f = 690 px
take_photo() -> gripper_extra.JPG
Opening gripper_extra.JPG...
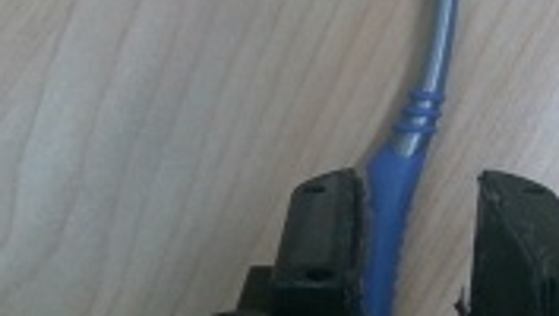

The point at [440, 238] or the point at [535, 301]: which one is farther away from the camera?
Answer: the point at [440, 238]
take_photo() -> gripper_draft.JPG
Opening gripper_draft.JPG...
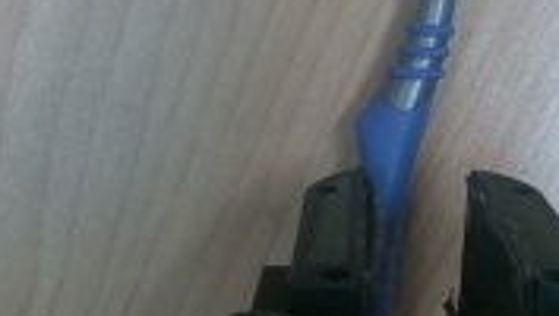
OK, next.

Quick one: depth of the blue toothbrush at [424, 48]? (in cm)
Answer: approx. 10.5 cm
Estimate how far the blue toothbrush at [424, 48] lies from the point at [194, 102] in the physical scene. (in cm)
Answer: approx. 4.1 cm
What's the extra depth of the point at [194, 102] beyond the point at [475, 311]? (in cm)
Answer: approx. 3.2 cm
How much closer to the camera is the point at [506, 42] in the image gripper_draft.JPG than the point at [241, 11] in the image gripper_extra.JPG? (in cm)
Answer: 3.9 cm
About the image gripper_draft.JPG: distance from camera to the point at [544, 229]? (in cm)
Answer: approx. 8.0 cm
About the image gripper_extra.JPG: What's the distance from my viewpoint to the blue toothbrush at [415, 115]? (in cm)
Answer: approx. 13.7 cm
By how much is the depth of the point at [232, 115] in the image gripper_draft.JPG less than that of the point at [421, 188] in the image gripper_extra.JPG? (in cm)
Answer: 2.4 cm
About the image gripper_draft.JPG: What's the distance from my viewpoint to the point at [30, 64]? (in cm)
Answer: approx. 12.4 cm
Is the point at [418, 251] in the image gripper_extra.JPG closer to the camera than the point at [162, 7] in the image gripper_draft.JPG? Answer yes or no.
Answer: no
